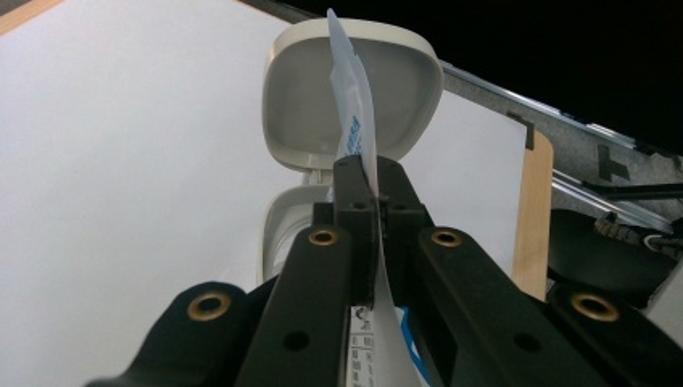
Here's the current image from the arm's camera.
Question: For this image, is the spot at pixel (91, 60) less than 80 centimetres away from the camera? Yes or no?
Answer: yes

Question: depth of the spot at pixel (285, 312)
Roughly is fine. Spell it out.
Answer: six centimetres

Question: Does the spot at pixel (311, 83) appear deeper in the image than the spot at pixel (237, 271)? Yes or no?
Answer: no

Question: How far is the spot at pixel (498, 108) from the spot at pixel (311, 83)? Roughly is fine. Spell it out.
Answer: one hundred forty-five centimetres

Question: What's the range from the camera to the spot at pixel (60, 123)? Roughly is fine. Spell it out.
Answer: twenty-eight centimetres

Question: How far off is the spot at pixel (498, 108) from whoever took this picture? Roughly is fine. Spell it out.
Answer: one hundred forty centimetres

Question: Tell me the distance from the viewpoint to the spot at pixel (161, 262). Roughly is fine. Spell it out.
Answer: twenty-four centimetres

